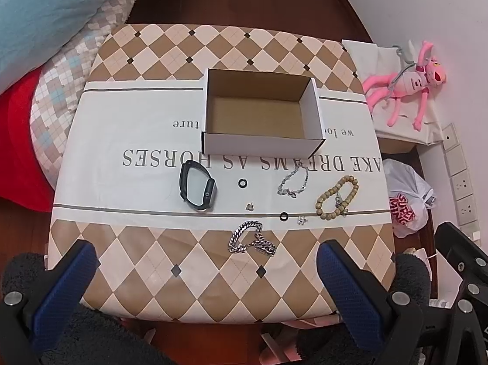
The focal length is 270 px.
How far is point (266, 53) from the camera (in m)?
0.513
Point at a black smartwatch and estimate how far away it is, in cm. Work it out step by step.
Location: (197, 190)
Opposite edges: (178, 182), (215, 188)
Span in pixels = sqrt((215 - 178)**2 + (188 - 182)**2) = 37 px
Real span ~ 5.6 cm
Distance from the camera = focal length * real span / span in pixels = 270 * 5.6 / 37 = 40.9 cm
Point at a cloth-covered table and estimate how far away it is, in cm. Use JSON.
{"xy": [159, 285], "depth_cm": 34.6}
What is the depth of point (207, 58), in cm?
50.4
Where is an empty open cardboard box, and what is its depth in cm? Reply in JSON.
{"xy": [262, 111], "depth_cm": 45.4}
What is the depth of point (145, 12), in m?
1.223
